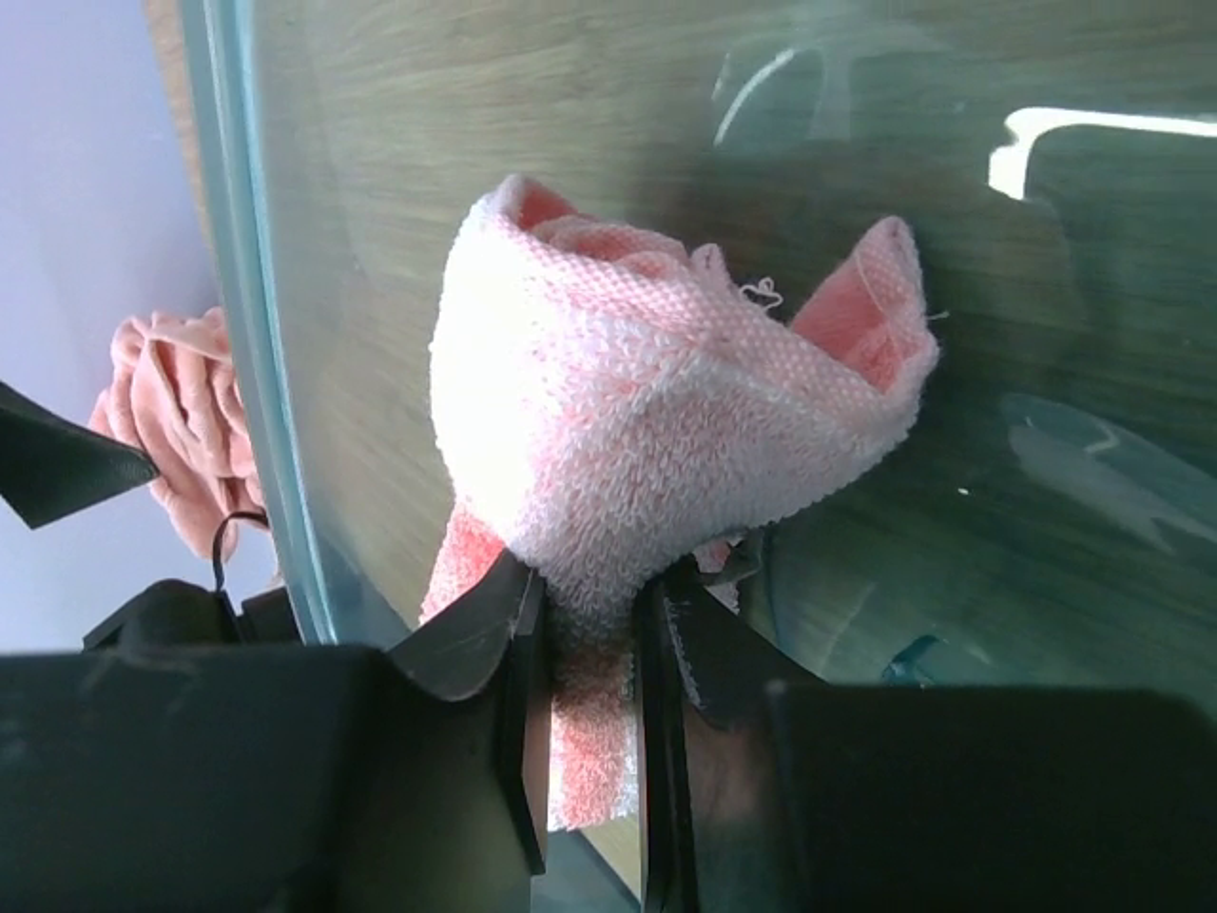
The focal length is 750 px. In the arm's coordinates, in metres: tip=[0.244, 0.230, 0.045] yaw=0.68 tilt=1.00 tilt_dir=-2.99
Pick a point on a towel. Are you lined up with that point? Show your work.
Towel: at (628, 413)
Going straight down, the gripper lands at: (722, 498)
Error right in the picture ≈ 0.036 m (measured parallel to the ground, though from here the point appears left of the landing spot)
Error up in the picture ≈ 0.044 m
Picture right, in the arm's axes = (cos(yaw), sin(yaw)) = (cos(0.68), sin(0.68)) = (0.778, 0.629)
Picture up, in the arm's axes = (-sin(yaw), cos(yaw)) = (-0.629, 0.778)
Move = error right × picture right + error up × picture up = 0.036 × (0.778, 0.629) + 0.044 × (-0.629, 0.778) = (0.000, 0.057) m
Goal = tip + move = (0.244, 0.230) + (0.000, 0.057) = (0.244, 0.287) m
Length of the move = √(0.000² + 0.057²) = 0.057 m
Lined up (within 0.02 m)? 0.057 ≥ 0.02, so no
